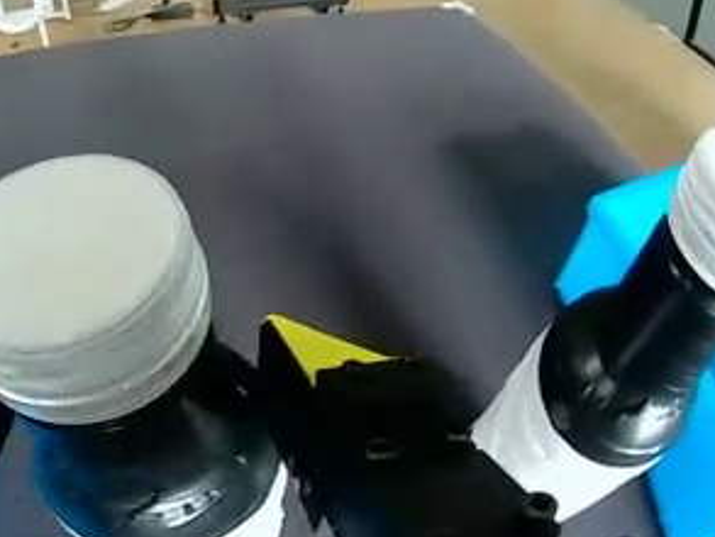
Input: How far back from the lens is the point at x=42, y=89?
Output: 41.9 cm
Input: Looking at this photo, what's the depth of the point at x=62, y=306?
Output: 6.1 cm
Input: Camera-to-point at x=542, y=159 range?
Output: 43.6 cm
Input: What distance separates the point at x=218, y=18 from the camera?
Output: 227.0 cm
